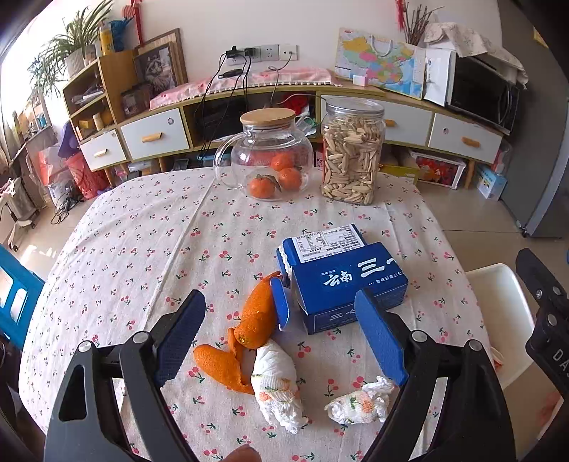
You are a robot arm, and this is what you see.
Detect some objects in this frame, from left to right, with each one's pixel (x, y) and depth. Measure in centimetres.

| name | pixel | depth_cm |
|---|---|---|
| glass teapot | [272, 159] | 30.7 |
| crumpled white tissue | [274, 377] | 14.8 |
| blue cardboard box | [292, 251] | 25.1 |
| blue cardboard box | [325, 289] | 18.8 |
| glass jar | [353, 129] | 25.2 |
| crumpled white tissue | [368, 404] | 12.3 |

